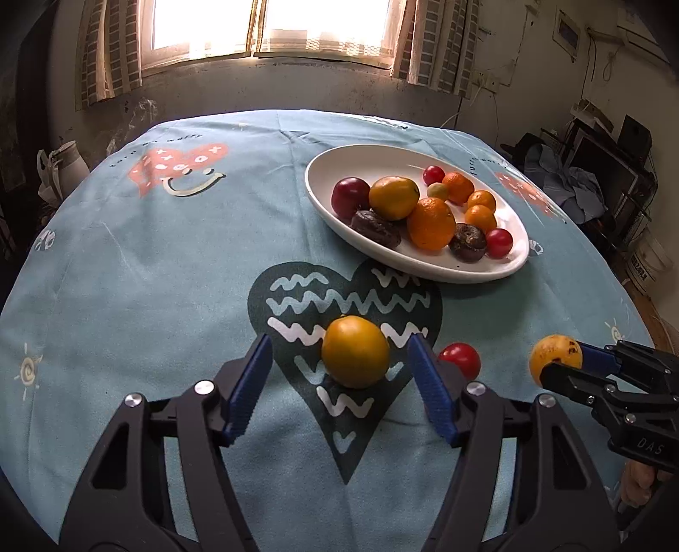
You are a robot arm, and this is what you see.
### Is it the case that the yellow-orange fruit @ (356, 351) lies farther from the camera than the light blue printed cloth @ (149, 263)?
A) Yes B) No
B

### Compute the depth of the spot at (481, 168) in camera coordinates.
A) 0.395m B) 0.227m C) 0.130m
A

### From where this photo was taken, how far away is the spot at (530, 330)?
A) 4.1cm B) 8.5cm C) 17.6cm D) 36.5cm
C

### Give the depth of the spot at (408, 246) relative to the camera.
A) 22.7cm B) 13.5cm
A

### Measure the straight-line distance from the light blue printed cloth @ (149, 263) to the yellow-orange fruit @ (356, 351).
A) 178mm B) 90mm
A

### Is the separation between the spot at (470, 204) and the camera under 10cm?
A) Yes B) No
B

